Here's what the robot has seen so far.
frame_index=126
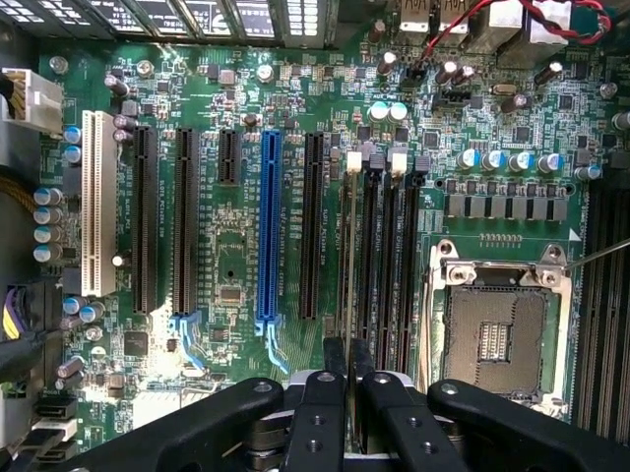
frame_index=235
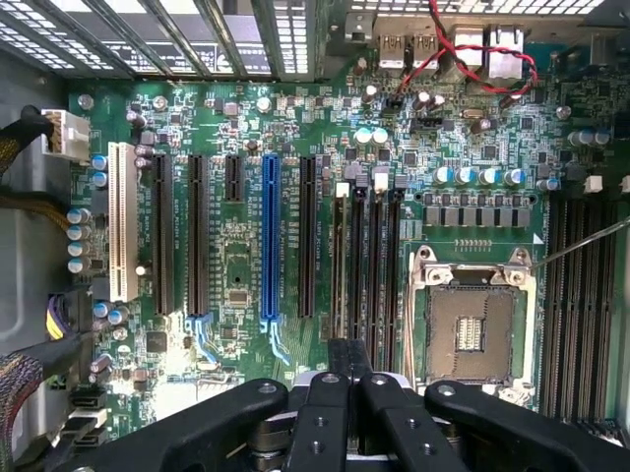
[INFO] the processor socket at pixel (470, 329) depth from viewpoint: 0.223m
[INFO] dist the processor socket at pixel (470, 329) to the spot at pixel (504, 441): 0.145m
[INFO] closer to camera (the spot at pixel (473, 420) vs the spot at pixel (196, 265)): The spot at pixel (473, 420)
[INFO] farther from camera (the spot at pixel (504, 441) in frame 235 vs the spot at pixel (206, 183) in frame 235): The spot at pixel (206, 183) in frame 235
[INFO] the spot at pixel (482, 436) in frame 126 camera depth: 0.093m
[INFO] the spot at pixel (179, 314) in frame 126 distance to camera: 0.184m
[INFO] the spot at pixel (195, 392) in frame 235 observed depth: 0.223m
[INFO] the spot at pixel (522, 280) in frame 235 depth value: 0.218m
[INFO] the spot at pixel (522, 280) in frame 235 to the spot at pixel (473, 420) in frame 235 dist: 0.150m
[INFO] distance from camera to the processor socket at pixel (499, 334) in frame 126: 0.196m
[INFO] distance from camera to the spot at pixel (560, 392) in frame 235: 0.227m
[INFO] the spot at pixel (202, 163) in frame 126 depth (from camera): 0.189m
